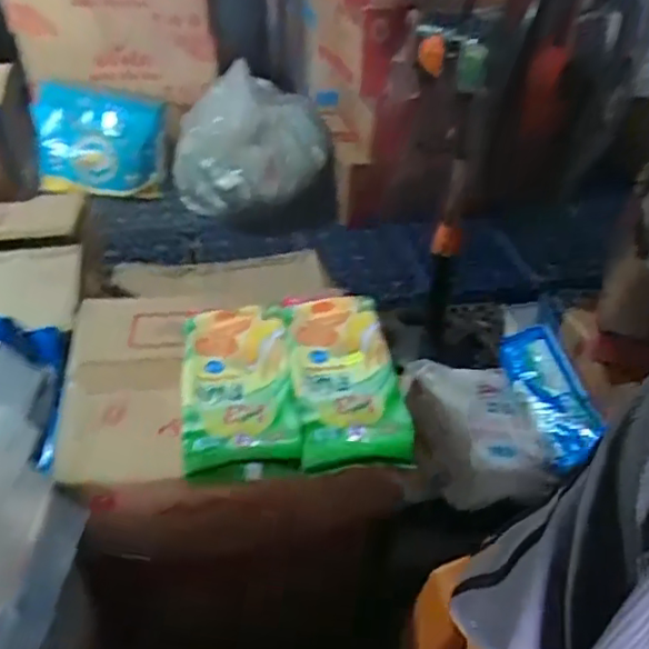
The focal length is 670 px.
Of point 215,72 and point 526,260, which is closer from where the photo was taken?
point 526,260

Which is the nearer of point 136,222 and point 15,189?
point 15,189

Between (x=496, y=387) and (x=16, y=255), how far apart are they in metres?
0.656

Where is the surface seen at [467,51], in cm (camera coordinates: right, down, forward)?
(20.6, -39.3, 96.5)

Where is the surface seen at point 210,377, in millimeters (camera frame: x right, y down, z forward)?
(-116, 54, 681)

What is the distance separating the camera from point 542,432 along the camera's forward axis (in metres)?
0.794

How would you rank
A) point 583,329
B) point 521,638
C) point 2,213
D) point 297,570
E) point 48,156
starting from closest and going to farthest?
1. point 521,638
2. point 297,570
3. point 2,213
4. point 583,329
5. point 48,156

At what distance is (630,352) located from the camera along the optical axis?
112.7 centimetres

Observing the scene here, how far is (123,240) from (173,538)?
1.463m

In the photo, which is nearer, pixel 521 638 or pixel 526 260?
pixel 521 638

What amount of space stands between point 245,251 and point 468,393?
1424 millimetres

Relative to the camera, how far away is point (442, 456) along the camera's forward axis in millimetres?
790

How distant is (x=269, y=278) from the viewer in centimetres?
129.1

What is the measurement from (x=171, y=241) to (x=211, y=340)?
1.390 metres

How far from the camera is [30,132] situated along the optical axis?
1875 millimetres

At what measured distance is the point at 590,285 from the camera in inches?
71.13

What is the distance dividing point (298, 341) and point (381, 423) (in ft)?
0.469

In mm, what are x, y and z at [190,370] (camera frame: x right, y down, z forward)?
(-138, 48, 691)

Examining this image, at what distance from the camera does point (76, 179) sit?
2.016m

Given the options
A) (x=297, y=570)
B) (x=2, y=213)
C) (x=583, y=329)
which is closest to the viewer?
(x=297, y=570)

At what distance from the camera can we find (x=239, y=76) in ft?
5.850

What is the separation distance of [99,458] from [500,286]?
1377 millimetres

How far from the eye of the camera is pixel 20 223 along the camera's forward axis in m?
1.007
